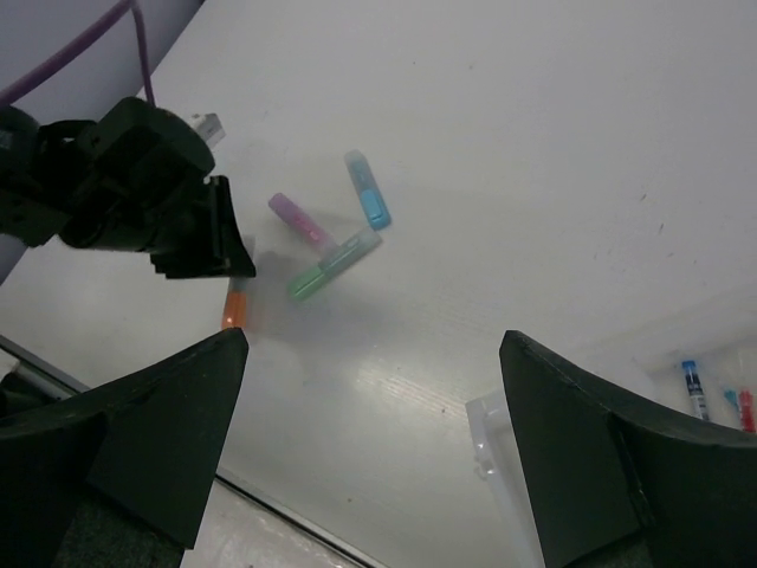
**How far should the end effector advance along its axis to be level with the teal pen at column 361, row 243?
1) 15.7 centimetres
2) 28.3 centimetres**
2

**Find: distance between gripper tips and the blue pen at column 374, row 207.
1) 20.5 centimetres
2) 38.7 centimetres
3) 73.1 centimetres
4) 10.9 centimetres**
2

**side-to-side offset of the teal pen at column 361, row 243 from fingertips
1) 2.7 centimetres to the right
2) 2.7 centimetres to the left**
2

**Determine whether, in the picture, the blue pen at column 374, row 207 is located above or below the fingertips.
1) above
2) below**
1

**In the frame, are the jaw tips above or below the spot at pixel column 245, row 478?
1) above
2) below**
1

